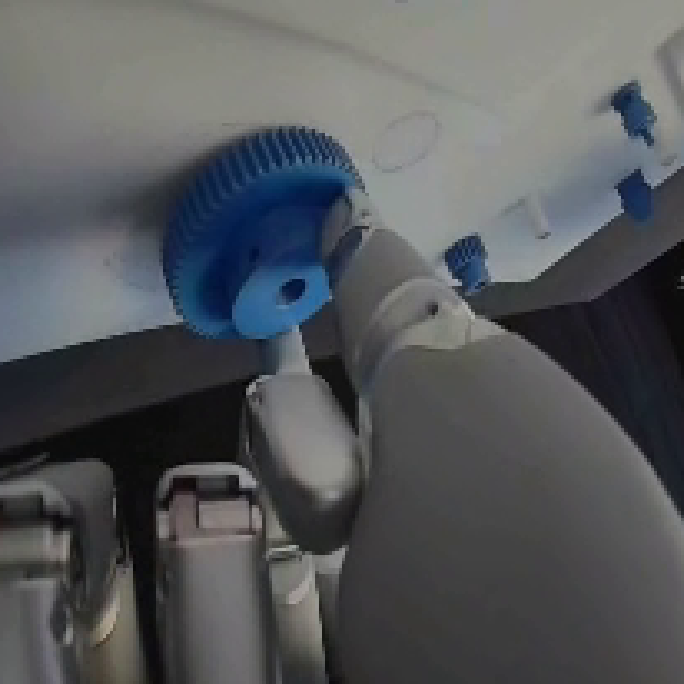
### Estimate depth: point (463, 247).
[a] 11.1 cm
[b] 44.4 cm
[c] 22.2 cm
[c]

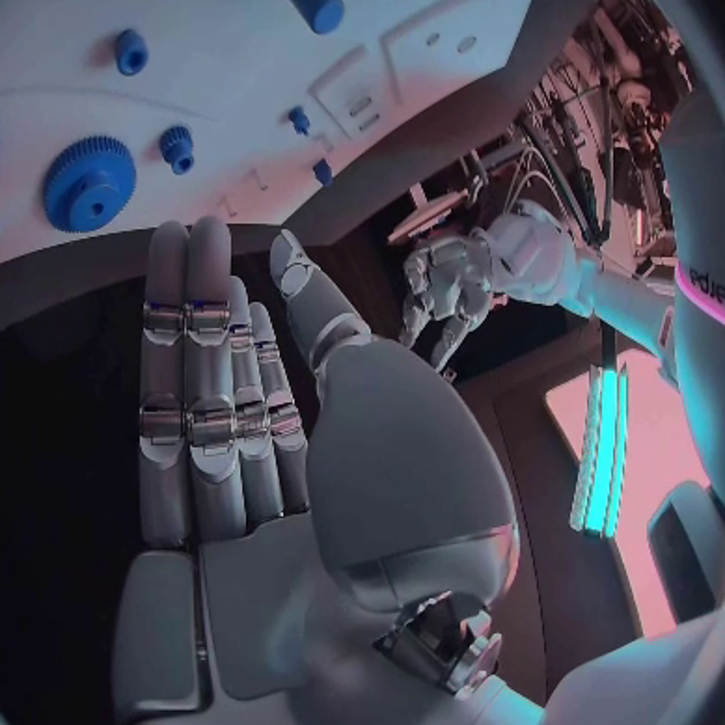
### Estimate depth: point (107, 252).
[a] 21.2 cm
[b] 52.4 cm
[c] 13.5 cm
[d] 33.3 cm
[c]

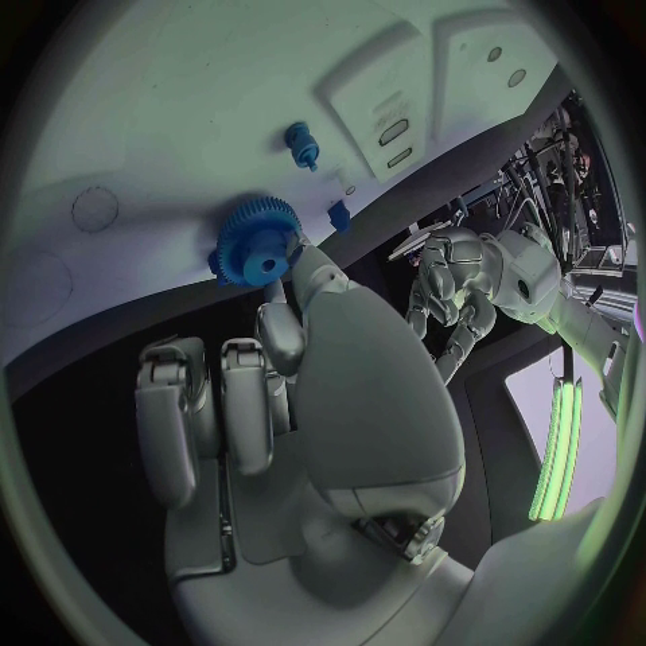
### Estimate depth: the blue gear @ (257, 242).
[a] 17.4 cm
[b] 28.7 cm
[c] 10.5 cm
[c]

